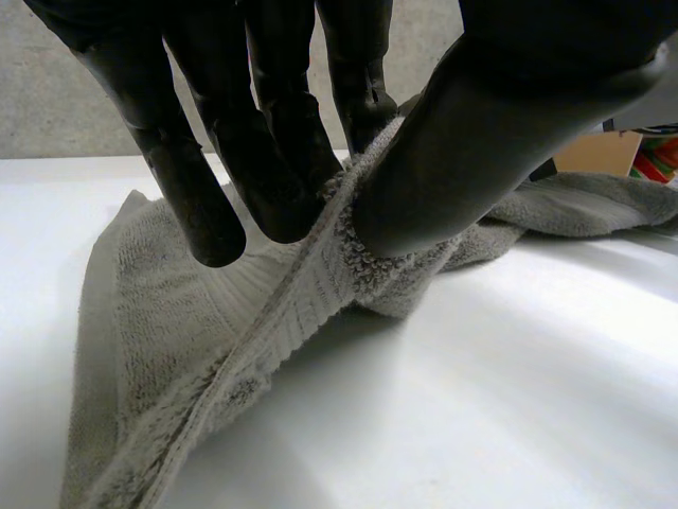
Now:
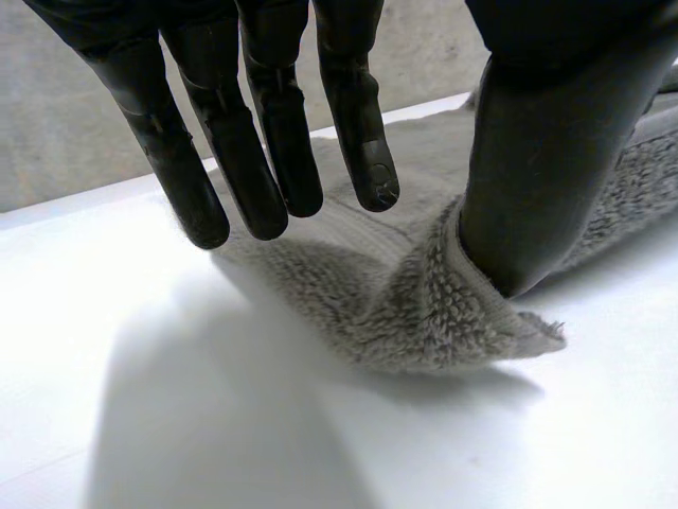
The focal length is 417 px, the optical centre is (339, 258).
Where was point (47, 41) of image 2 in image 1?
out of view
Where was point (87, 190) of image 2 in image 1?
out of view
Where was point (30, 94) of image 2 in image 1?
out of view
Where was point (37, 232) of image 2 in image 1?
out of view
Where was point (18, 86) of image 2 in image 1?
out of view
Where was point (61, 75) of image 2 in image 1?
out of view
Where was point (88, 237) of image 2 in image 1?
out of view
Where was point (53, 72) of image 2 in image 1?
out of view
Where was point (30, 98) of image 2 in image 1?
out of view
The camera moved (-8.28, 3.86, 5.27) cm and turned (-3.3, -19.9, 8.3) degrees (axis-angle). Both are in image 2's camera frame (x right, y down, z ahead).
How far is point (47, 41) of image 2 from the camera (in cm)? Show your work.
In image 1: out of view, so can't triangulate
Depth: about 50.7 cm
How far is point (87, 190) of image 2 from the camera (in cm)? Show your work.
In image 1: out of view, so can't triangulate
Depth: about 57.7 cm
